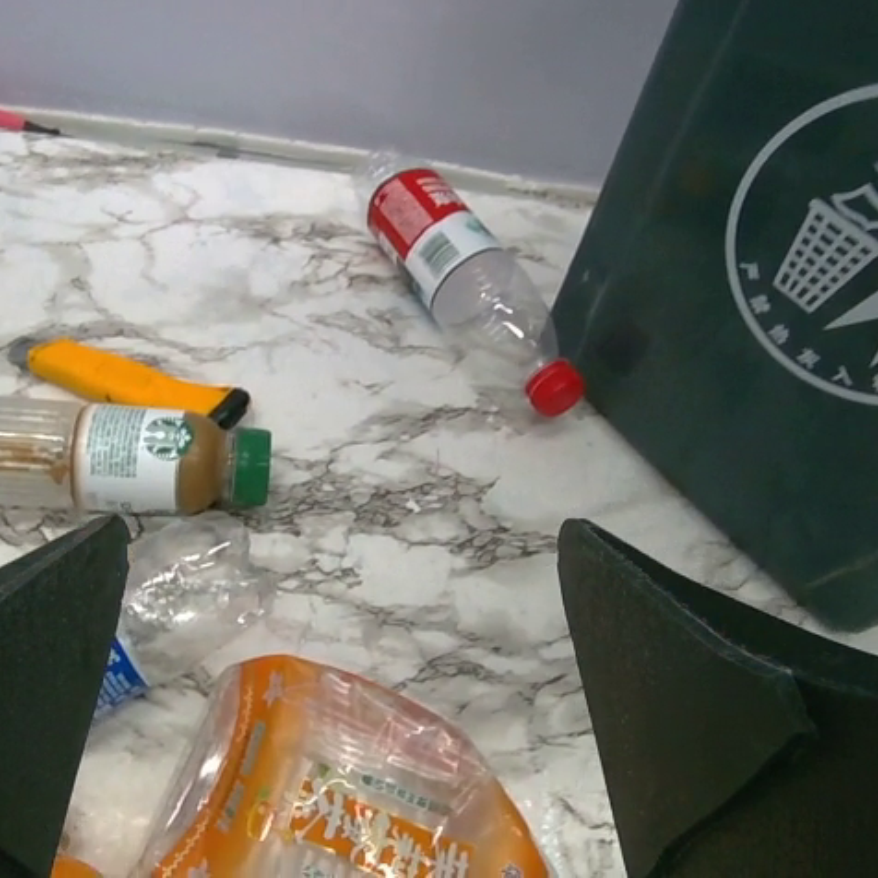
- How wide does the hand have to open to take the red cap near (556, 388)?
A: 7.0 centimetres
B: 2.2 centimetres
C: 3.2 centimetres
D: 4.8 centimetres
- C
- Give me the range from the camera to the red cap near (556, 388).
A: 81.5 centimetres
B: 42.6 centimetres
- B
